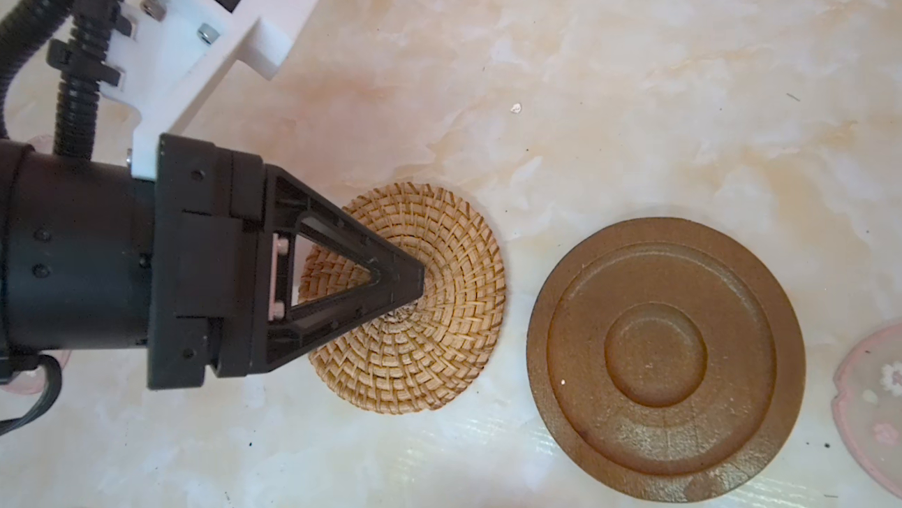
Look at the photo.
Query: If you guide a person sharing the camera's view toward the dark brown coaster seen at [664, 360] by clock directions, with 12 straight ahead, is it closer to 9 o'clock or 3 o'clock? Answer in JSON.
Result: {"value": "3 o'clock"}
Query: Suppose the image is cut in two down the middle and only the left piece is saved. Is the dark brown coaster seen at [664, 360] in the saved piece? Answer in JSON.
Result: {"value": "no"}
